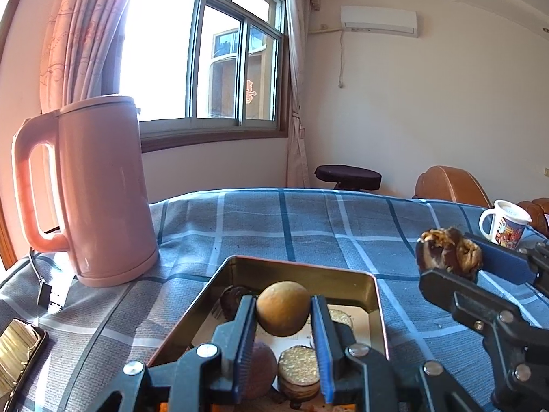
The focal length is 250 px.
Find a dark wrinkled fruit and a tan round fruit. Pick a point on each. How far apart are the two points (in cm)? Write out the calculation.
Dark wrinkled fruit: pixel (444, 249), depth ≈ 10.6 cm
Tan round fruit: pixel (284, 304), depth ≈ 10.8 cm
Offset in the image plane ≈ 8.4 cm
Depth offset = 10.8 - 10.6 = 0.2 cm
Distance = √(offset in the image plane² + depth offset²) = √(8.4² + 0.2²) = 8.4 cm
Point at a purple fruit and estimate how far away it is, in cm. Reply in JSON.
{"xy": [262, 375], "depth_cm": 13.4}
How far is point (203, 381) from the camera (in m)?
0.065
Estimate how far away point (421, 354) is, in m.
0.186
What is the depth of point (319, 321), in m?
0.097
